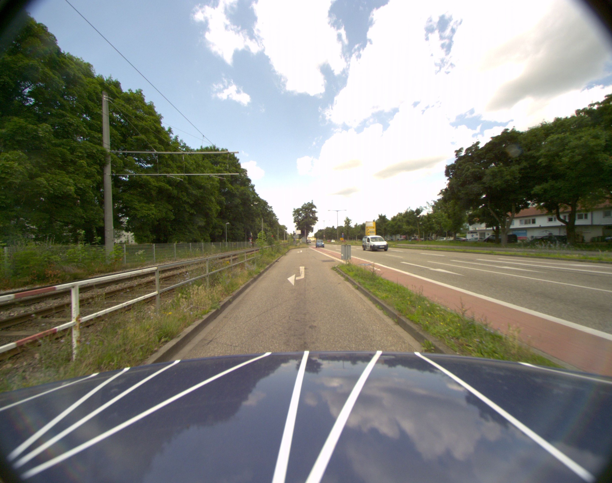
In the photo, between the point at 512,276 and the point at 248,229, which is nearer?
the point at 512,276

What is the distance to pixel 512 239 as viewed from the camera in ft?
121

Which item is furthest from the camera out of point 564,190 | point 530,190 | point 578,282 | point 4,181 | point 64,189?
point 530,190

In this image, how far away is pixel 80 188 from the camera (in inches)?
473

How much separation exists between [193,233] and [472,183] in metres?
35.3

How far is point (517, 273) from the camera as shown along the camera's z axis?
832 cm

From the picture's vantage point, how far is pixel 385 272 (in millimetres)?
9691

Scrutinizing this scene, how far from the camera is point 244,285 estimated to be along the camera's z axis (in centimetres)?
743

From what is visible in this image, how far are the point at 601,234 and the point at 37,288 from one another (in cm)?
6852

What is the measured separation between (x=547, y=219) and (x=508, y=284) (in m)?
62.5

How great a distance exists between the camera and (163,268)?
517 inches

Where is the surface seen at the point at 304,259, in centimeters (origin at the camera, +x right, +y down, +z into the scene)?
(-20, 132, 1879)

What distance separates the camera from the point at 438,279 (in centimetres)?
798

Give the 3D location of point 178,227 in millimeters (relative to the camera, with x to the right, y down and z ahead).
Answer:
(-15937, -1985, 26627)

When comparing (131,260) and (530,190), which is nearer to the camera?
(131,260)

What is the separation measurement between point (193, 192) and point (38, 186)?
50.4 ft

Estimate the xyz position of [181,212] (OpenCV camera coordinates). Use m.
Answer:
(-16.19, -4.06, 27.77)

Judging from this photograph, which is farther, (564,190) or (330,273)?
(564,190)

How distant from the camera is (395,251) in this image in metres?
22.3

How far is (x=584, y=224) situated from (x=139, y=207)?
212 feet

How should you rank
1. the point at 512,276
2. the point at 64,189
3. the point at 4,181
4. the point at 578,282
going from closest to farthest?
the point at 578,282 < the point at 512,276 < the point at 4,181 < the point at 64,189

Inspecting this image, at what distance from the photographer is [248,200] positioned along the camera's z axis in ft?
145

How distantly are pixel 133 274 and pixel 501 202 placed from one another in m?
37.3
